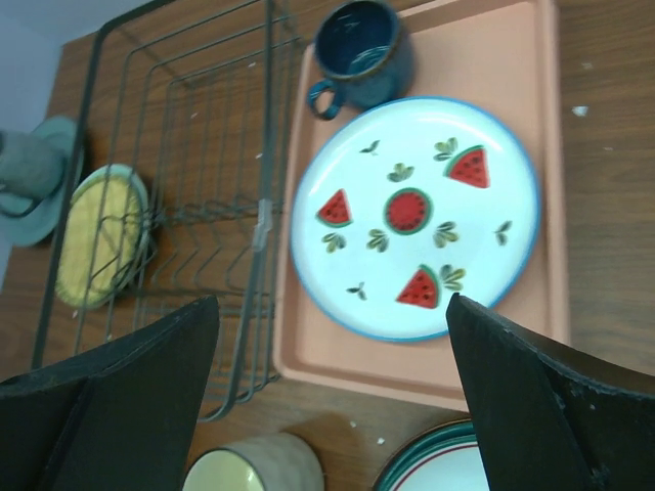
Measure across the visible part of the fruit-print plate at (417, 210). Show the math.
Actual size ≈ 20.4 cm
Edge pixels: (302, 282), (526, 153)
Size in pixels = √((526 - 302)² + (282 - 153)²) = 258 px
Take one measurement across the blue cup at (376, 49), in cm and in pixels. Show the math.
Actual size ≈ 7.8 cm
Edge pixels: (319, 66), (409, 41)
Size in pixels = √((409 - 319)² + (66 - 41)²) = 93 px
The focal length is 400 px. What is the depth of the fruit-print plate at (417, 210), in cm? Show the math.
Distance = focal length × actual size / size in pixels = 400 × 20.4 / 258 = 31.6 cm
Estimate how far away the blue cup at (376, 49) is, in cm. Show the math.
Distance = focal length × actual size / size in pixels = 400 × 7.8 / 93 = 33.5 cm
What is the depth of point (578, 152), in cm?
31.1
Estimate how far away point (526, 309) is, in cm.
28.8
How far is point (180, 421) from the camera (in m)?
0.111
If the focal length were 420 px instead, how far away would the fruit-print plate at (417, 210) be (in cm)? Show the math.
Distance = focal length × actual size / size in pixels = 420 × 20.4 / 258 = 33.2 cm
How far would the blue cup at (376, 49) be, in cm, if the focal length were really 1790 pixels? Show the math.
Distance = focal length × actual size / size in pixels = 1790 × 7.8 / 93 = 150.1 cm
